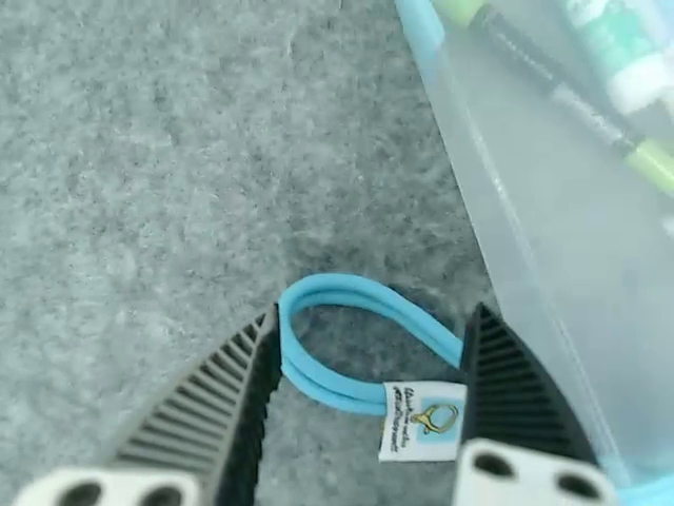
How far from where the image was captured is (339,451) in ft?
0.519

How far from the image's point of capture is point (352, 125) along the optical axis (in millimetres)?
179

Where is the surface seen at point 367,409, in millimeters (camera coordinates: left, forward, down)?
(-10, 150, 49)

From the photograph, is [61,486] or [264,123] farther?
[264,123]

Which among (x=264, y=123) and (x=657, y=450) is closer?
(x=657, y=450)

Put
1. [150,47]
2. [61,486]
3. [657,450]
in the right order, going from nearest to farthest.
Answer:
1. [61,486]
2. [657,450]
3. [150,47]

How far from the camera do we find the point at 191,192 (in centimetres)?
18.0

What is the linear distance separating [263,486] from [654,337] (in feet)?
0.444

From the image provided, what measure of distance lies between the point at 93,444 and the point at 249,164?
0.374ft

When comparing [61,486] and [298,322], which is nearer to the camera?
[61,486]

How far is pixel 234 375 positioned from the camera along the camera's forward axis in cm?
10.1

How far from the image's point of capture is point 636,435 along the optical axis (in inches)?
5.93

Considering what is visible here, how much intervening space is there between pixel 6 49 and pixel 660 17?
0.262 m

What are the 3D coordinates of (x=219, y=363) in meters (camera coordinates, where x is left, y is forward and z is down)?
(0.026, 0.105, 0.024)

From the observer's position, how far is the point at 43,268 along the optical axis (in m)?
0.181

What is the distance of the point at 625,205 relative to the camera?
16.7cm

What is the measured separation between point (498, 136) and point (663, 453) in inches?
4.61

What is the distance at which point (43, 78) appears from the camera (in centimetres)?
19.7

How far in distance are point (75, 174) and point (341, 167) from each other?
10.5 centimetres

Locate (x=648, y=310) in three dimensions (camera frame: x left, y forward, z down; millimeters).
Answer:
(-102, 155, 18)

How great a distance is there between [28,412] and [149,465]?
0.411 ft

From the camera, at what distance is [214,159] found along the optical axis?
0.182 metres

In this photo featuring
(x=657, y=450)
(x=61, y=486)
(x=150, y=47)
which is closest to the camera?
(x=61, y=486)
